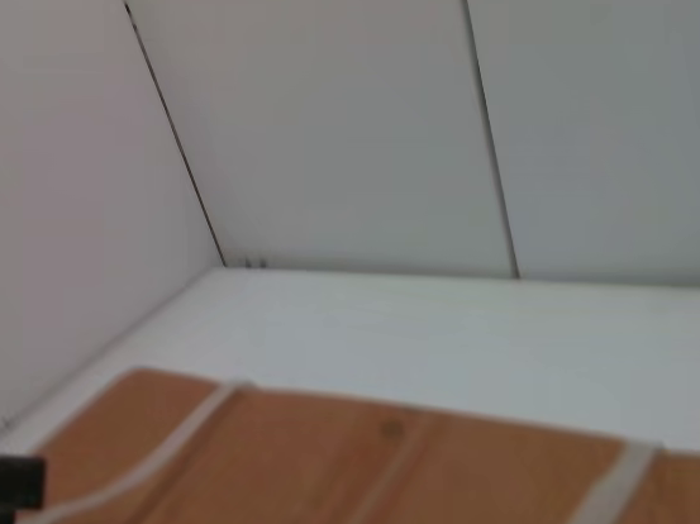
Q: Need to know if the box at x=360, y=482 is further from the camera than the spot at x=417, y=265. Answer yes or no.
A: No.
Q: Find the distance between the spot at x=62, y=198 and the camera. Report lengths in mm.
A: Close to 788 millimetres.
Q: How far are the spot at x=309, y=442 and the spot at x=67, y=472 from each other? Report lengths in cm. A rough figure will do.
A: My estimate is 22 centimetres.
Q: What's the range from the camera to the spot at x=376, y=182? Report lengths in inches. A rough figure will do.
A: Somewhere near 30 inches.
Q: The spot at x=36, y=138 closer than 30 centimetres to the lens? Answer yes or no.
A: No.
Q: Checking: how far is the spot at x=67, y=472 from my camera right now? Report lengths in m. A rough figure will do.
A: It's about 0.66 metres away.
